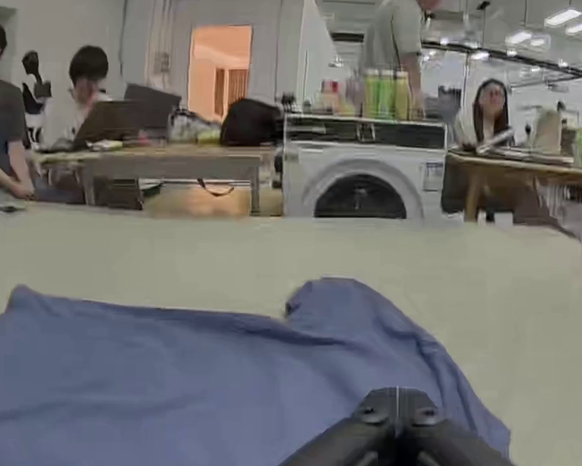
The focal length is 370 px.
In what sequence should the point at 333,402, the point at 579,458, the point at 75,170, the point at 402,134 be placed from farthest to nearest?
the point at 75,170, the point at 402,134, the point at 333,402, the point at 579,458

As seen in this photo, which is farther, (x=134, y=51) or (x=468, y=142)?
(x=134, y=51)

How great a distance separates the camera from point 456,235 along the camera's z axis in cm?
86.7

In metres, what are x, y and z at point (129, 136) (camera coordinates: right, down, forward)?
(-0.670, -0.373, 1.420)

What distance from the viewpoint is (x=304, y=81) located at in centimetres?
632.3

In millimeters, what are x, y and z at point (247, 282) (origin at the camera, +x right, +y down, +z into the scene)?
(-75, 81, 628)

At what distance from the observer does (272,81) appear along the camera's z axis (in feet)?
19.448

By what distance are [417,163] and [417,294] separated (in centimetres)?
80.3

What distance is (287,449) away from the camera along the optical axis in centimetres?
29.6

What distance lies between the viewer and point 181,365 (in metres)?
0.412

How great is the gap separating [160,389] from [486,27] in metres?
9.196

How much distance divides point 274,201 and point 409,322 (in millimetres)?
1089

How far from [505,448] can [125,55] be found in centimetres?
667.4

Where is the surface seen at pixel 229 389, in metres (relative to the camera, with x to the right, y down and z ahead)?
(-0.072, 0.163, 0.375)

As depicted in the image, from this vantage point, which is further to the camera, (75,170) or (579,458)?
(75,170)

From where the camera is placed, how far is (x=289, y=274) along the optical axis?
25.90 inches

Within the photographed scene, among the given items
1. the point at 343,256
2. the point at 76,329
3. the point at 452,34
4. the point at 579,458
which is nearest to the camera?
the point at 579,458

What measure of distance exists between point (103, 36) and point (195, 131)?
17.633 feet

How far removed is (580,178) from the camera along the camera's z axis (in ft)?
3.596

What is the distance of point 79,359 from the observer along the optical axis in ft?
1.347

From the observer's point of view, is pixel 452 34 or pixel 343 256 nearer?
pixel 343 256

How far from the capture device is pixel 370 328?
452 millimetres

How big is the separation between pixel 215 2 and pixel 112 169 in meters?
5.521
